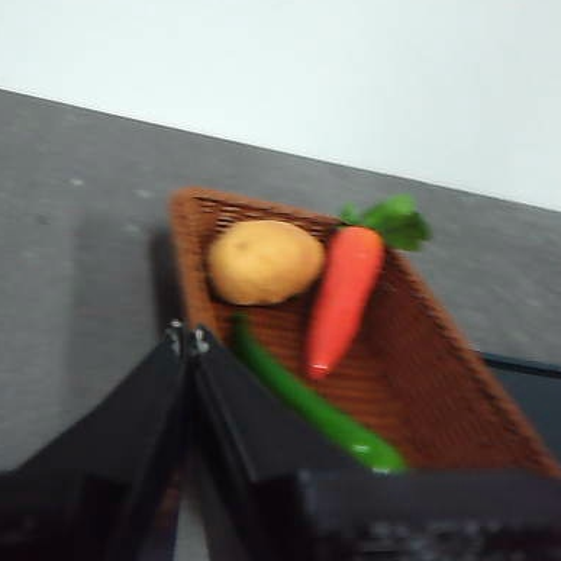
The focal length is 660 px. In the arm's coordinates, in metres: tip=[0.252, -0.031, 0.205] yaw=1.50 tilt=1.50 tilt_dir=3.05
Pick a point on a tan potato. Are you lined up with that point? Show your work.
Tan potato: pixel (264, 261)
Spot straight below the gripper: below the image
Offset right in the image ~ 0.092 m
Offset up in the image ~ 0.292 m
Image right, in the arm's axes = (cos(yaw), sin(yaw)) = (cos(1.50), sin(1.50)) = (0.071, 0.997)
Image up, in the arm's axes = (-sin(yaw), cos(yaw)) = (-0.997, 0.071)
Move = offset right * image right + offset up * image up = 0.092 * (0.071, 0.997) + 0.292 * (-0.997, 0.071) = (-0.285, 0.112) m
Goal = tip + move = (0.252, -0.031) + (-0.285, 0.112) = (-0.033, 0.081) m
Distance to move = sqrt((-0.285)**2 + 0.112**2) = 0.306 m
Lined up (within 0.02 m)? 0.306 >= 0.02, so no
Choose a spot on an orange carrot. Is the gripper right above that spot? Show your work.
Orange carrot: pixel (347, 299)
Spot straight below the gripper: below the image
Offset right in the image ~ 0.155 m
Offset up in the image ~ 0.286 m
Image right, in the arm's axes = (cos(yaw), sin(yaw)) = (cos(1.50), sin(1.50)) = (0.071, 0.997)
Image up, in the arm's axes = (-sin(yaw), cos(yaw)) = (-0.997, 0.071)
Move = offset right * image right + offset up * image up = 0.155 * (0.071, 0.997) + 0.286 * (-0.997, 0.071) = (-0.274, 0.175) m
Goal = tip + move = (0.252, -0.031) + (-0.274, 0.175) = (-0.022, 0.144) m
Distance to move = sqrt((-0.274)**2 + 0.175**2) = 0.325 m
Lined up (within 0.02 m)? 0.325 >= 0.02, so no
